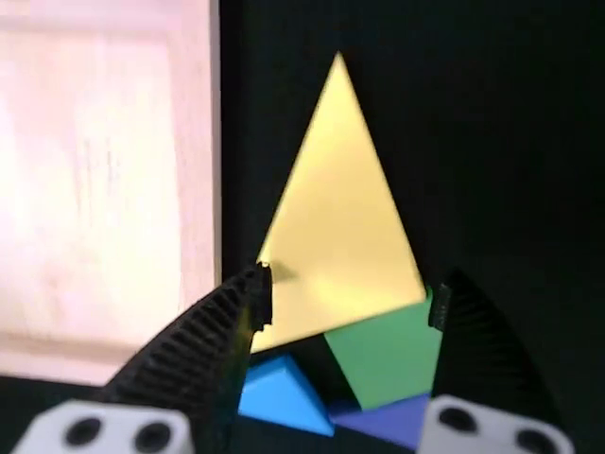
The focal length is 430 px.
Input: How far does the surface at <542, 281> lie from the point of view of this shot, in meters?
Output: 0.135
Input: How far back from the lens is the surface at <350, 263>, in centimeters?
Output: 13.3
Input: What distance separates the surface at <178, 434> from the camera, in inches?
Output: 2.9
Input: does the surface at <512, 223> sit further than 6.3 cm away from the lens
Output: Yes.
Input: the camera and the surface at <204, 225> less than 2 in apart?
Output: No.
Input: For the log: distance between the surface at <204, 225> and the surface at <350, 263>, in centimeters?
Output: 4.6
